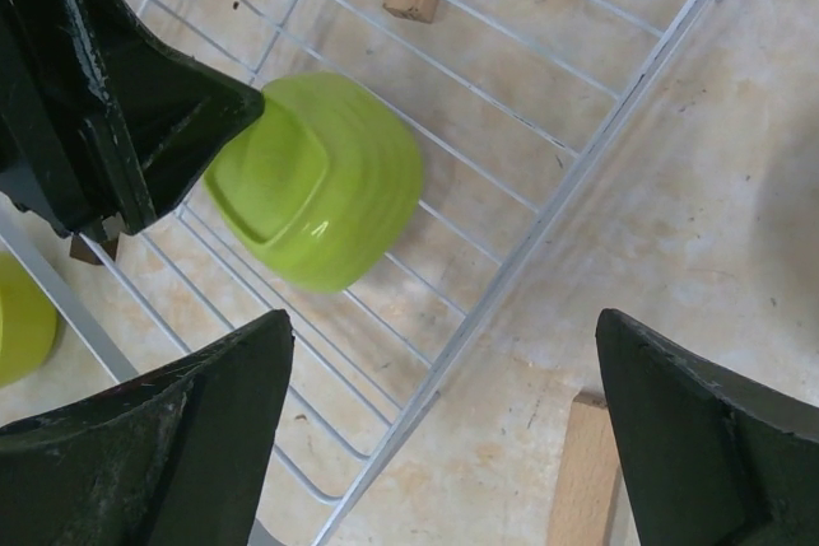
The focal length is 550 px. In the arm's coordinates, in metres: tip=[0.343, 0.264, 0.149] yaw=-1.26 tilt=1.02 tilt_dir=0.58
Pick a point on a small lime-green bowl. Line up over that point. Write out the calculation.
Small lime-green bowl: at (313, 177)
Going straight down, the gripper lands at: (556, 310)
Offset right in the image ≈ -0.083 m
Offset up in the image ≈ 0.056 m
Image right, in the arm's axes = (cos(yaw), sin(yaw)) = (cos(-1.26), sin(-1.26)) = (0.306, -0.952)
Image up, in the arm's axes = (-sin(yaw), cos(yaw)) = (0.952, 0.306)
Move = offset right × image right + offset up × image up = -0.083 × (0.306, -0.952) + 0.056 × (0.952, 0.306) = (0.028, 0.096) m
Goal = tip + move = (0.343, 0.264) + (0.028, 0.096) = (0.371, 0.360) m
Length of the move = √(0.028² + 0.096²) = 0.100 m
Lined up before the move (within 0.02 m)? 0.100 ≥ 0.02, so no
